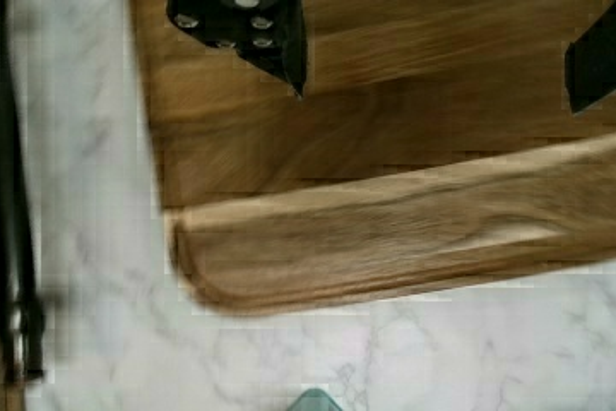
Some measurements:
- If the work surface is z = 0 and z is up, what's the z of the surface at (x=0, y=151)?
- About 0.082 m
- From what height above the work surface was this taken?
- About 0.405 m
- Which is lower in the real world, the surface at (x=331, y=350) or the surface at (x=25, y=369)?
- The surface at (x=331, y=350)
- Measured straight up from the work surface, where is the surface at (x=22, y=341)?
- About 0.084 m
